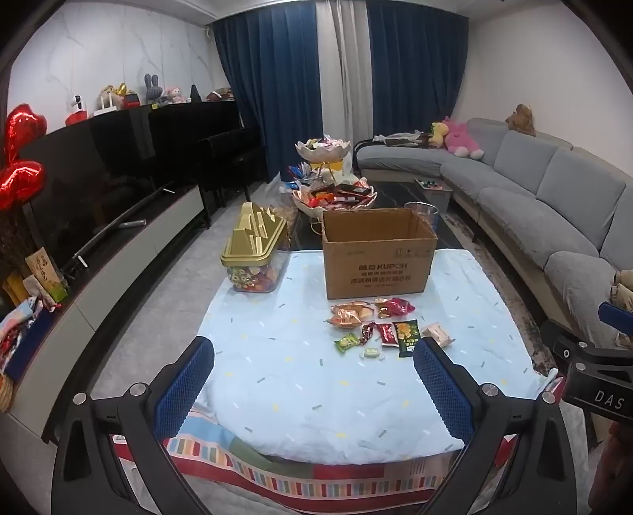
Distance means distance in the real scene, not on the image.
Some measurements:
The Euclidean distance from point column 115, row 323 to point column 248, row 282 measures 99cm.
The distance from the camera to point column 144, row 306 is 117cm.
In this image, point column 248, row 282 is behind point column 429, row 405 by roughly 25cm.
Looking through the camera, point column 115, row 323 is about 94cm away.
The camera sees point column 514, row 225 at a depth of 87cm.
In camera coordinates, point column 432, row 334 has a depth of 41cm.
